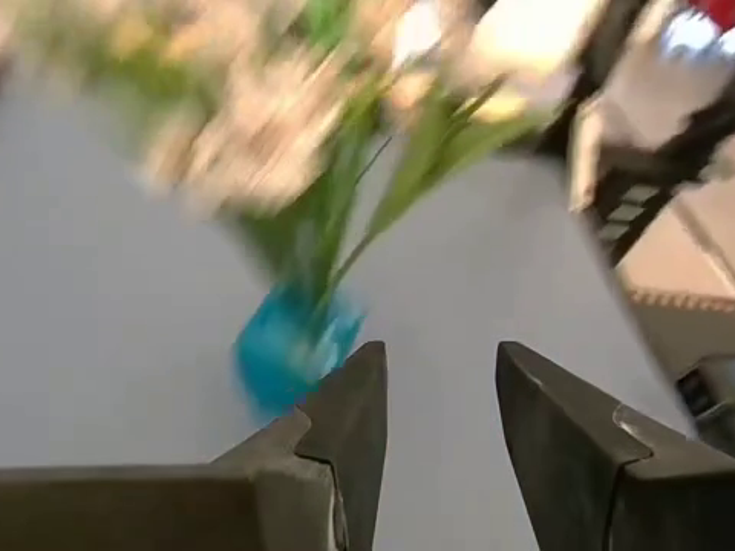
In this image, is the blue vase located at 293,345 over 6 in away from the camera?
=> yes
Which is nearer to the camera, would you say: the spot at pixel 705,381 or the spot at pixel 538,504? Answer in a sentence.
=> It looks like the spot at pixel 538,504 is nearer.
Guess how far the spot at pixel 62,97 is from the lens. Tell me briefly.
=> Somewhere near 23.5 in.
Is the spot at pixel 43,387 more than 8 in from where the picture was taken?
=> yes
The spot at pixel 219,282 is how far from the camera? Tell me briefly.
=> Estimated at 18.1 in.
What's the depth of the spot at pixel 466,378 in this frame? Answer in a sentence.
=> The camera is 17.4 in from the spot at pixel 466,378.
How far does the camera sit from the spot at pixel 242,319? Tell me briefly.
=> Depth: 17.2 in.
